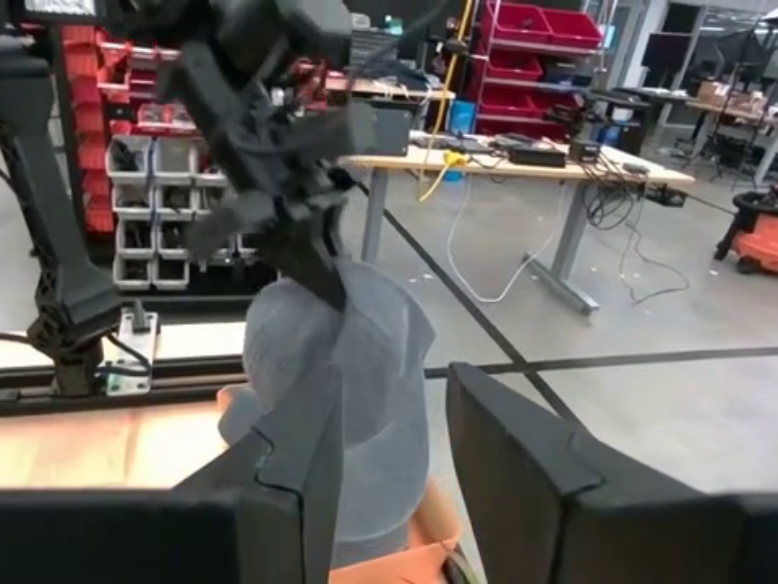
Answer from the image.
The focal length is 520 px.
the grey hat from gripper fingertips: 27 centimetres
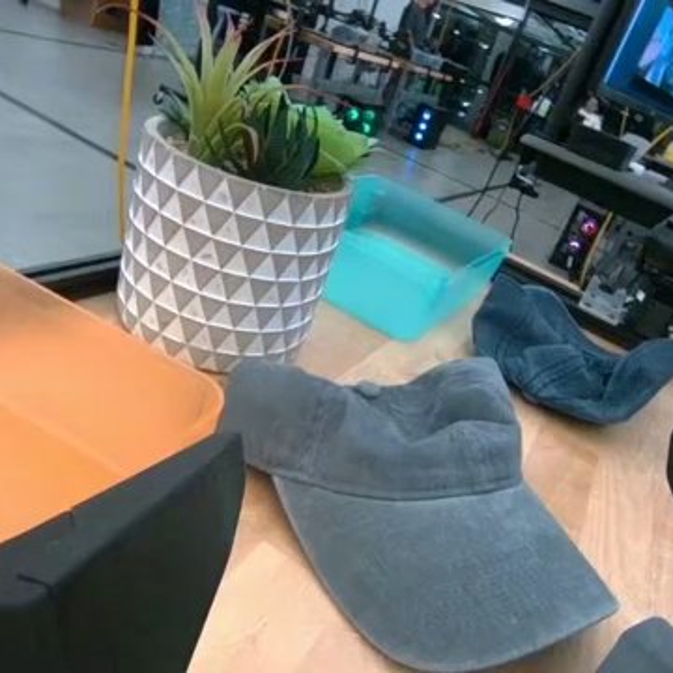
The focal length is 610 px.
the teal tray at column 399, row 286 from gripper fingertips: 39 centimetres
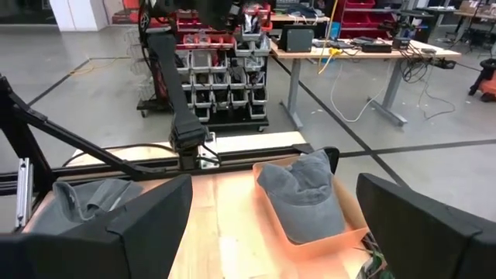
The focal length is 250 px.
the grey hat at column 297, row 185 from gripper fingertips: 45 centimetres
